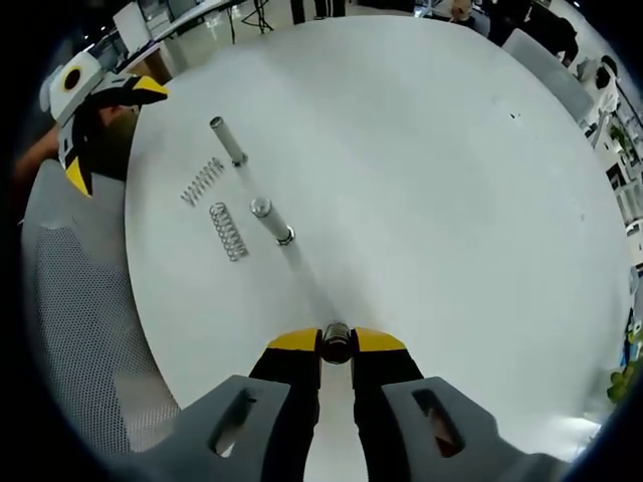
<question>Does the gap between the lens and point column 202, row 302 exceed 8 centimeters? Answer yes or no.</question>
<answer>yes</answer>
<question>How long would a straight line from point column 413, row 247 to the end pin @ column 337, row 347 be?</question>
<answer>The distance separating point column 413, row 247 and the end pin @ column 337, row 347 is roughly 9.6 centimeters.</answer>
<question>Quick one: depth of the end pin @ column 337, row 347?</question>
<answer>The depth of the end pin @ column 337, row 347 is 10.7 centimeters.</answer>
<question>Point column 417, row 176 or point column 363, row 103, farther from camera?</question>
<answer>Between point column 417, row 176 and point column 363, row 103, the one lying at greater depth is point column 363, row 103.</answer>
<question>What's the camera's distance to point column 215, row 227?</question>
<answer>The estimated depth of point column 215, row 227 from the camera is 16.9 centimeters.</answer>
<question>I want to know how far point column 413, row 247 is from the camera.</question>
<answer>The distance between the lens and point column 413, row 247 is 15.8 centimeters.</answer>
